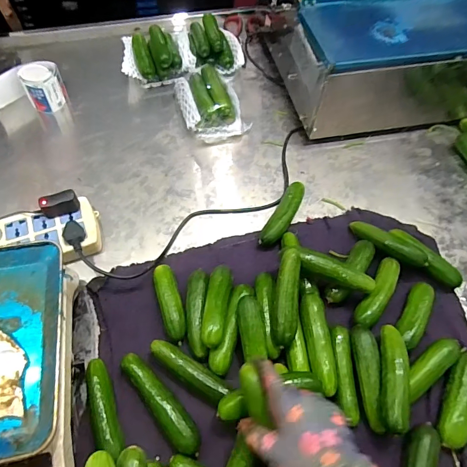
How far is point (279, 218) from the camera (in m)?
0.58
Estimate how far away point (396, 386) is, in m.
0.43
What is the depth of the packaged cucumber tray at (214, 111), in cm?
72.3
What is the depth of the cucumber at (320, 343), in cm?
46.9
